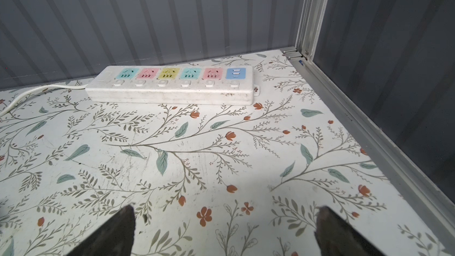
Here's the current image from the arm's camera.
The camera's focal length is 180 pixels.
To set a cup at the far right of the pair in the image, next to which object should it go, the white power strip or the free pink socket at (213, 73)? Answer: The free pink socket.
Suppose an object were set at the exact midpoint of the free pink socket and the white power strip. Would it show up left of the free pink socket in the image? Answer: Yes.
